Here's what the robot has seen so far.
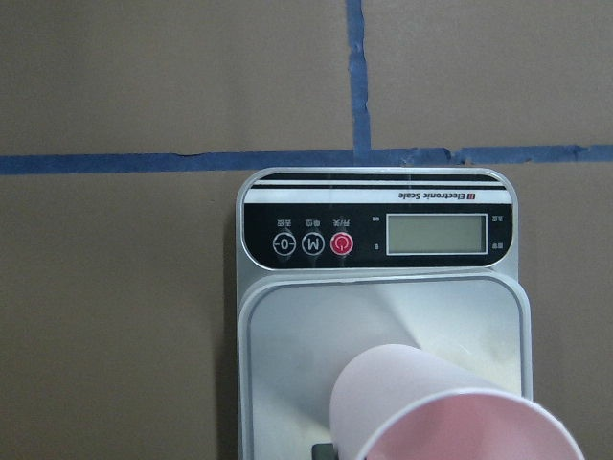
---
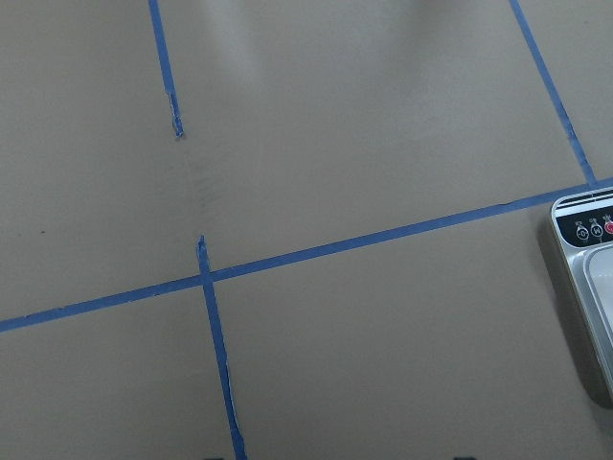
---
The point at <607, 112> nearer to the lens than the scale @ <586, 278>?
Nope.

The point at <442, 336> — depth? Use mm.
417 millimetres.

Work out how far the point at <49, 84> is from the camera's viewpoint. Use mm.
468 millimetres.

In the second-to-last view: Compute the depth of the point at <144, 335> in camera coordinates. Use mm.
239 millimetres.

